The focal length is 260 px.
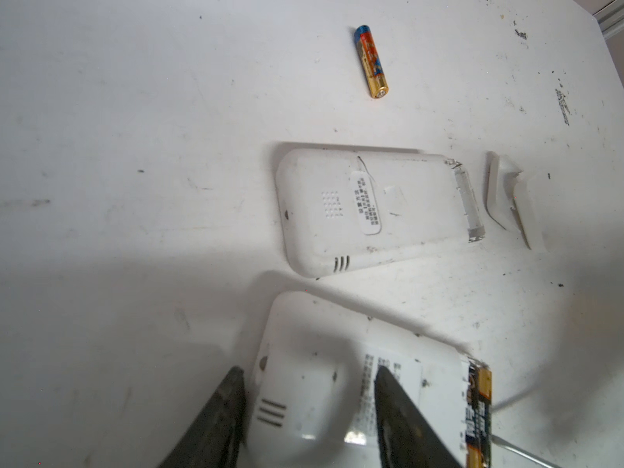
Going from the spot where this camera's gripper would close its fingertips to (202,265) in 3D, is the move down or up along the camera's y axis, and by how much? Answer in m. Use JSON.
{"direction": "up", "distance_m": 0.038}

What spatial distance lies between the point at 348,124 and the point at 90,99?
0.379 feet

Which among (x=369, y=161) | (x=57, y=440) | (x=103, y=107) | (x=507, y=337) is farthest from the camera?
(x=507, y=337)

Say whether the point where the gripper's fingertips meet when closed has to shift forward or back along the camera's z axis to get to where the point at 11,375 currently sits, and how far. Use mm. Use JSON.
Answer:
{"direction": "back", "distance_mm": 22}

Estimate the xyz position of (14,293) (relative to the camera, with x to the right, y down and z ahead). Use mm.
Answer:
(-88, 16, 77)

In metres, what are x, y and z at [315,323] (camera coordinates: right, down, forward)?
(0.001, 0.031, 0.099)

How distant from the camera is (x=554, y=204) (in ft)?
0.798

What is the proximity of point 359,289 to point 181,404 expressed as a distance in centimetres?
8.4

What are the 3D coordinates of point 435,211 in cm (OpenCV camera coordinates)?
(6.6, -1.1, 14.1)

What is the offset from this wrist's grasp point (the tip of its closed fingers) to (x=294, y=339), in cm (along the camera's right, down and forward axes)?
(-0.4, -1.3, 0.0)

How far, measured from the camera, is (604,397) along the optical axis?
209mm

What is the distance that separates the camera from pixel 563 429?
0.178m

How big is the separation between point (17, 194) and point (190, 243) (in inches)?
2.04

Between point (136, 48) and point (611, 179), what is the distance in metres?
0.496

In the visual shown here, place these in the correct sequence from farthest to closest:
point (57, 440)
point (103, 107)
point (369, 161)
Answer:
1. point (369, 161)
2. point (103, 107)
3. point (57, 440)

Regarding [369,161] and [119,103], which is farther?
[369,161]

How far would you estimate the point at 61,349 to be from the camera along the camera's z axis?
0.079 meters

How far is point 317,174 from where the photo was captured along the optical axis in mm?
114

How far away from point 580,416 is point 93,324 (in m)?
0.295

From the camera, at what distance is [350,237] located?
0.377 ft

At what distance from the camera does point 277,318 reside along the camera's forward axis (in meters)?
0.097

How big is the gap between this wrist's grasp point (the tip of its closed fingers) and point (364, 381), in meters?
0.023

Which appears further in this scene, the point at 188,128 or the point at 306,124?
the point at 306,124

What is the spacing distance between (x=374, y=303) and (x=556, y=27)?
0.499m

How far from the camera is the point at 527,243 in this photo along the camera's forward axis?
0.679 ft

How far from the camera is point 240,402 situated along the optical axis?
0.086m

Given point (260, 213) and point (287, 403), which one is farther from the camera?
point (260, 213)
